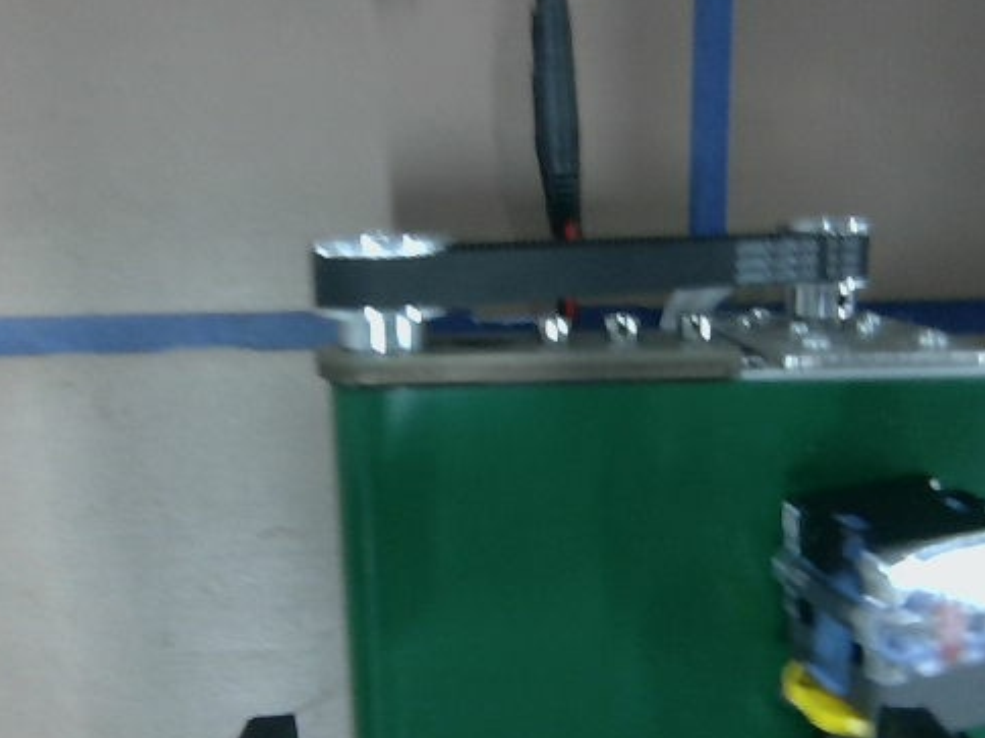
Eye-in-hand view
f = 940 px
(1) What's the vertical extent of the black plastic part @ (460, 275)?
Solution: 2.9 inches
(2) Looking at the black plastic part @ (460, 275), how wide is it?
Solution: 0.4 inches
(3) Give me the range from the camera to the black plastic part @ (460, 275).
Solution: 6.9 inches
